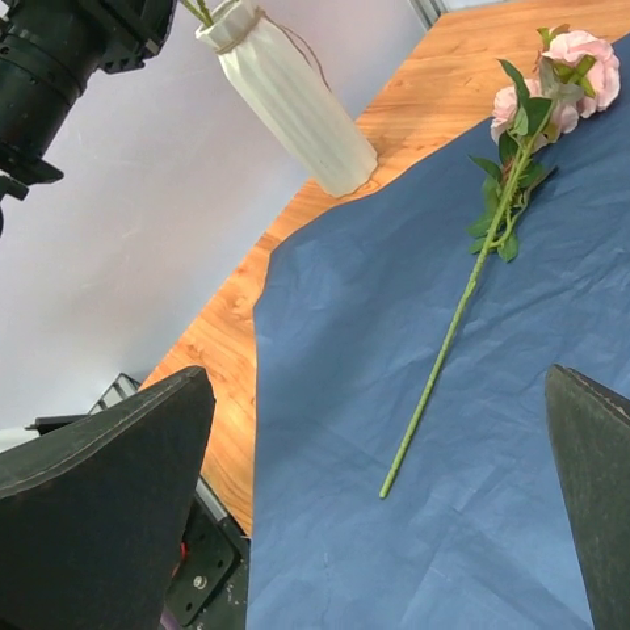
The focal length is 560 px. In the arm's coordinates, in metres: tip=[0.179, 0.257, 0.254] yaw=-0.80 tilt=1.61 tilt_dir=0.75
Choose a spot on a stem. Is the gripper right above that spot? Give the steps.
Stem: at (521, 160)
Going straight down, the gripper lands at: (614, 601)
Offset right in the picture: about 0.024 m, ignoring height (the point only appears left of the landing spot because of the viewpoint)
Offset up in the picture: about 0.359 m
Picture right, in the arm's axes = (cos(yaw), sin(yaw)) = (cos(-0.80), sin(-0.80)) = (0.697, -0.717)
Picture up, in the arm's axes = (-sin(yaw), cos(yaw)) = (0.717, 0.697)
Move = offset right * picture right + offset up * picture up = 0.024 * (0.697, -0.717) + 0.359 * (0.717, 0.697) = (0.274, 0.233) m
Goal = tip + move = (0.179, 0.257) + (0.274, 0.233) = (0.453, 0.490) m
Distance to move = sqrt(0.274^2 + 0.233^2) = 0.360 m
Lined up (within 0.02 m)? 0.360 >= 0.02, so no
